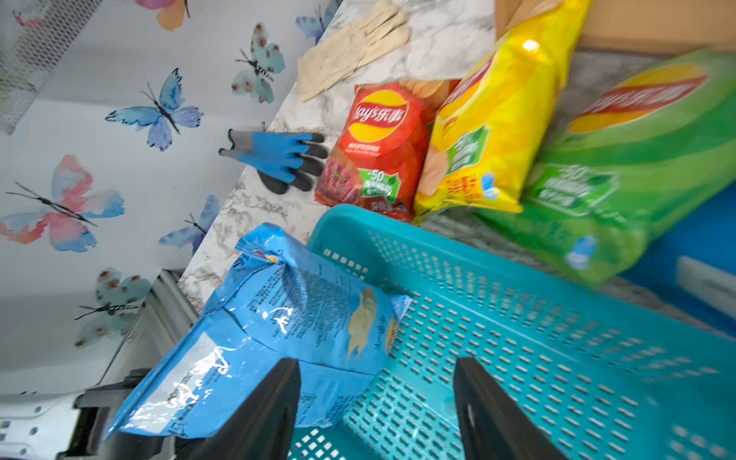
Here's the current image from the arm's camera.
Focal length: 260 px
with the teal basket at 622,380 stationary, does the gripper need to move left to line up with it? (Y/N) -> N
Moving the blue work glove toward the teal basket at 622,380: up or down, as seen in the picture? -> down
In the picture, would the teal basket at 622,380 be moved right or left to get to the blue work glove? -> left
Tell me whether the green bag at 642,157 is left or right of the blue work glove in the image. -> right
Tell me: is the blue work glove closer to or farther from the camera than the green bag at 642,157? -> farther
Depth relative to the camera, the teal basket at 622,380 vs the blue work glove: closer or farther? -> closer
